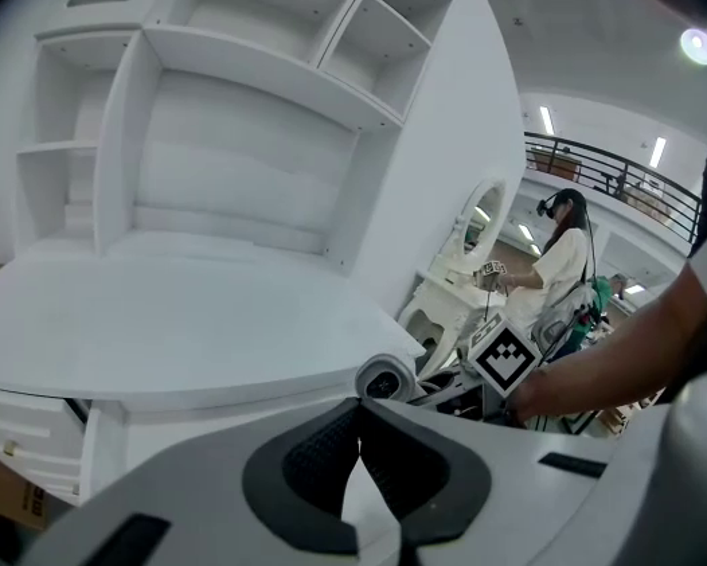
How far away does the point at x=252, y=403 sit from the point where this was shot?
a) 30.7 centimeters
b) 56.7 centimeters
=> a)
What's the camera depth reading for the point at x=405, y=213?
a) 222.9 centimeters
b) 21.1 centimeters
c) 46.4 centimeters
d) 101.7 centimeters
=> d)
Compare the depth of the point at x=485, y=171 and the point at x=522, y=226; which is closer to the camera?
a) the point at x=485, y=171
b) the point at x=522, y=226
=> a)
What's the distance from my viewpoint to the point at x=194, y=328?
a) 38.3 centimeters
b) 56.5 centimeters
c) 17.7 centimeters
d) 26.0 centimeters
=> d)
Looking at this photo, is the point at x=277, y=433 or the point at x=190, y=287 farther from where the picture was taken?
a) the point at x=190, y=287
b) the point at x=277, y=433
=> a)
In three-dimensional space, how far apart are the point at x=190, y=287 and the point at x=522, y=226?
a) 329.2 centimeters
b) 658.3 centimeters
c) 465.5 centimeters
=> b)
